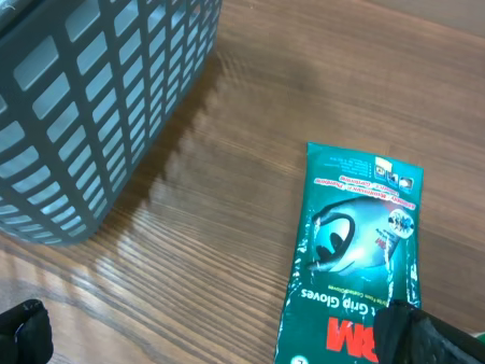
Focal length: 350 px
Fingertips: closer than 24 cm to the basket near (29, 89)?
yes
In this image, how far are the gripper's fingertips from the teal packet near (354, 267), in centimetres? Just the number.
30
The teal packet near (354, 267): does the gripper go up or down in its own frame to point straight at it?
down
